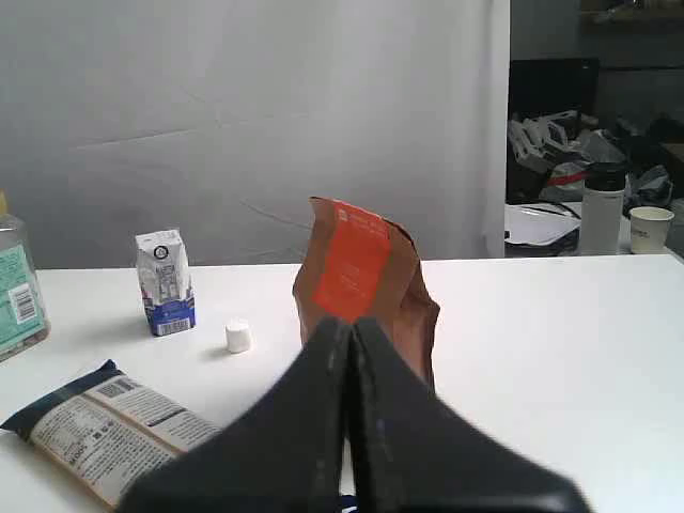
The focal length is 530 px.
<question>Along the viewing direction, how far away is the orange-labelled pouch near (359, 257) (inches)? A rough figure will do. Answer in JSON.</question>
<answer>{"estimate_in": 14}</answer>
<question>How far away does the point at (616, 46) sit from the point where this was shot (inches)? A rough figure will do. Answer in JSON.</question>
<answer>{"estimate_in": 177}</answer>
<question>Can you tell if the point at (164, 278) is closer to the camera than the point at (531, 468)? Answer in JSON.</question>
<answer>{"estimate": false}</answer>
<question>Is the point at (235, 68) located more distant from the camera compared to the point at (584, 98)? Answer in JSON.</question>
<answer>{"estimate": false}</answer>
